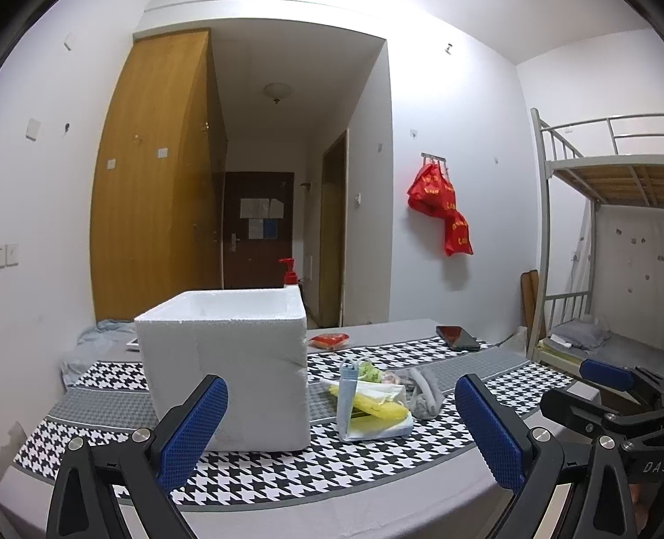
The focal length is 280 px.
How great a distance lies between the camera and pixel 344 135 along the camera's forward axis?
7.765 ft

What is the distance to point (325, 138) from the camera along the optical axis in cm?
296.5

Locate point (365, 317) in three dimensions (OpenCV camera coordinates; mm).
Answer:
(246, 348, 1979)

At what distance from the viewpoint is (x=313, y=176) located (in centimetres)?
351.4

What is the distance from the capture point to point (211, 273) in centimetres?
284.4

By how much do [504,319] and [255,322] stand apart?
7.633ft

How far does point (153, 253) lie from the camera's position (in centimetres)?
131.0

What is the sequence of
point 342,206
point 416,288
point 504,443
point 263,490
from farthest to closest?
point 342,206 → point 416,288 → point 263,490 → point 504,443

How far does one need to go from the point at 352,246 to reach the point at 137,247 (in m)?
1.587

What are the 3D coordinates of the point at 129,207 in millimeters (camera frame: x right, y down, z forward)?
(-1161, -387, 1237)

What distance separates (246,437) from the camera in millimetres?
254

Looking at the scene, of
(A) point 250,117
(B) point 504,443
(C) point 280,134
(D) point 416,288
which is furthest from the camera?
(C) point 280,134

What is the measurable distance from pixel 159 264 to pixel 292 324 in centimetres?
142.5

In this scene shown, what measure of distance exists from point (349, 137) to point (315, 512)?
2509mm

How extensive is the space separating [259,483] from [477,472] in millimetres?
230

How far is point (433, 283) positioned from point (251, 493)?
169.4 centimetres

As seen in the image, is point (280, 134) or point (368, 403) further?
point (280, 134)

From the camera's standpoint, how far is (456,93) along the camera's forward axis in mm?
1656

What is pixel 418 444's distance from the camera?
0.880ft

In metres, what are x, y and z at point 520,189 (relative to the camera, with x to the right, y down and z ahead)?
(1.637, -0.747, 1.926)

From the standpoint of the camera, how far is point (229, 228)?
3803mm

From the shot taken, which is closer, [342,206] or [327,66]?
[327,66]

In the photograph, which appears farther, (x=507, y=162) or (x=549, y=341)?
(x=507, y=162)
